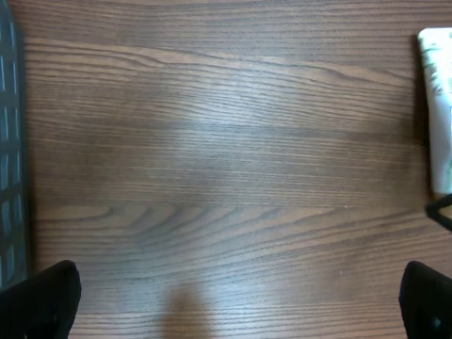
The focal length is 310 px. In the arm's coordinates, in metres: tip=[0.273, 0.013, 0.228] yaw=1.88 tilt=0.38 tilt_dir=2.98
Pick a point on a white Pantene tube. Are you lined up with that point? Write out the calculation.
White Pantene tube: pixel (450, 45)
Going straight down, the gripper lands at: (194, 175)
Gap right in the picture ~ 0.276 m
Gap up in the picture ~ 0.143 m
Picture right, in the arm's axes = (cos(yaw), sin(yaw)) = (cos(1.88), sin(1.88)) = (-0.304, 0.953)
Picture up, in the arm's axes = (-sin(yaw), cos(yaw)) = (-0.953, -0.304)
Move = gap right * picture right + gap up * picture up = 0.276 * (-0.304, 0.953) + 0.143 * (-0.953, -0.304) = (-0.220, 0.220) m
New position = tip + move = (0.273, 0.013) + (-0.220, 0.220) = (0.053, 0.233) m
Length of the move = sqrt((-0.220)**2 + 0.220**2) = 0.311 m
Lined up (within 0.02 m)? 0.311 >= 0.02, so no
